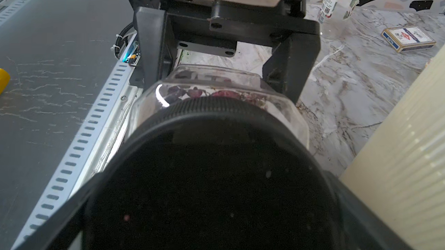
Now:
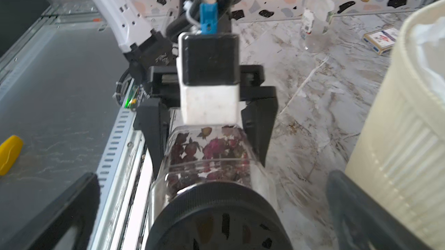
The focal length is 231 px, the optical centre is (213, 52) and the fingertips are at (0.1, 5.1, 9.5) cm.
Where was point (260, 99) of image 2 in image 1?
[298, 33]
